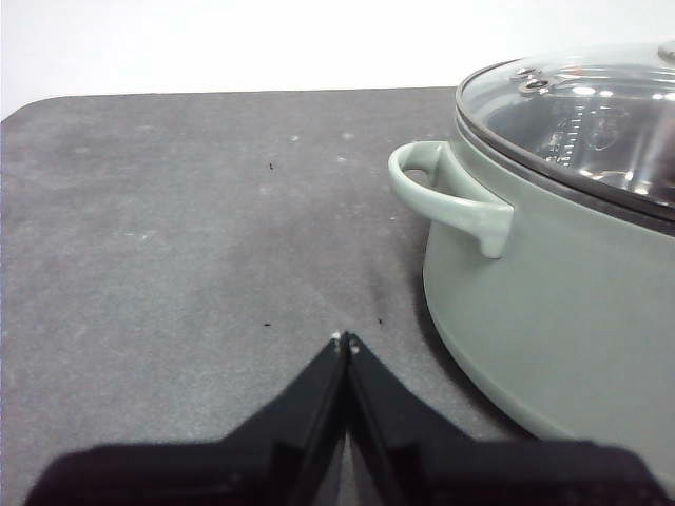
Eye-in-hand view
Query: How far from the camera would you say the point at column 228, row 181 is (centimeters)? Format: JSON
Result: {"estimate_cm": 47.7}
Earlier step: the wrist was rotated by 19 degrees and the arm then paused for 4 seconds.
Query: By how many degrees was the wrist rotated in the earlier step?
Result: The wrist was rotated by 19 degrees.
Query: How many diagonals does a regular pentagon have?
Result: A regular pentagon has five diagonals.
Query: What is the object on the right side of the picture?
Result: It is a pale green pot with a transparent lid.
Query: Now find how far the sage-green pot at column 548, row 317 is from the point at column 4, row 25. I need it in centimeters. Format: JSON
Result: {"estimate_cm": 76.9}
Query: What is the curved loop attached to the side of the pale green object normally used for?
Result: It is normally used for gripping and lifting the object.
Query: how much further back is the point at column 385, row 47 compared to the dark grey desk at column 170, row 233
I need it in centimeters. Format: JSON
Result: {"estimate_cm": 31.2}
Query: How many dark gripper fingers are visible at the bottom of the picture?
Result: Two gripper fingers.
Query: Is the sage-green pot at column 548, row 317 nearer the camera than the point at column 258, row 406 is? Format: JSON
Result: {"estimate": true}
